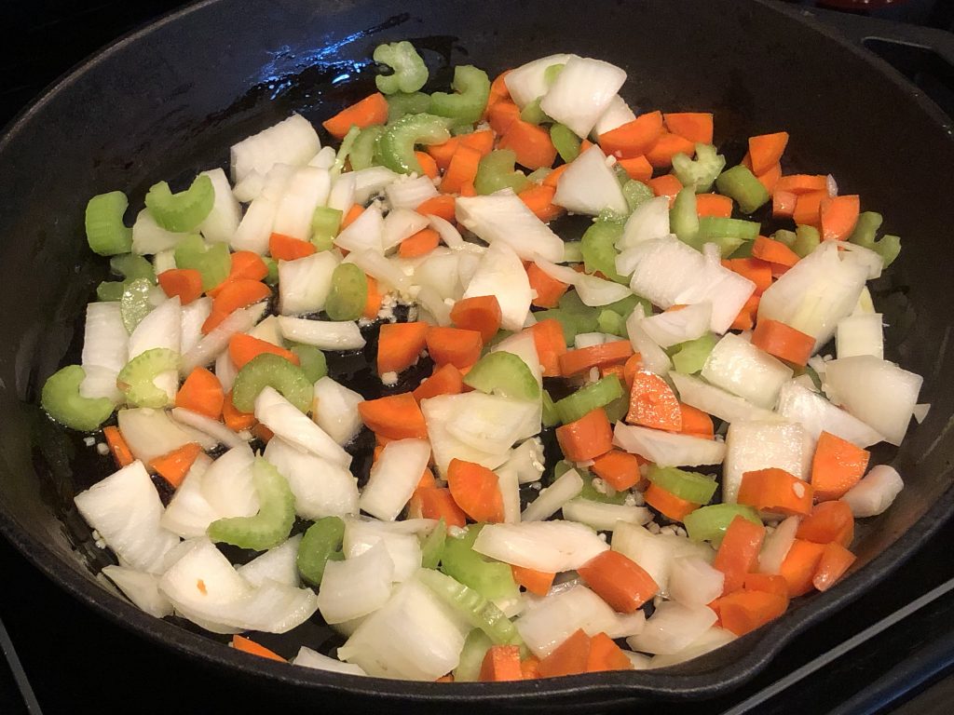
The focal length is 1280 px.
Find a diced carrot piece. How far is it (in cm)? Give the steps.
Location: (776, 492)
Edges: (742, 484), (810, 501)
Size in the image = √((810 - 742)² + (501 - 484)²) = 70 px
Physical size ≈ 1.8 cm
Depth = focal length × physical size / size in the image = 1280 × 1.8 / 70 = 32.9 cm
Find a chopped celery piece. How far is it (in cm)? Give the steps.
Location: (471, 606)
Edges: (421, 570), (522, 642)
Size in the image = √((522 - 421)² + (642 - 570)²) = 124 px
Physical size ≈ 3.0 cm
Depth = focal length × physical size / size in the image = 1280 × 3.0 / 124 = 31.0 cm
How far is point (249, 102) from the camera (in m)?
0.423
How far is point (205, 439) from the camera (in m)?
0.354
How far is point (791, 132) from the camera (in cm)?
41.1
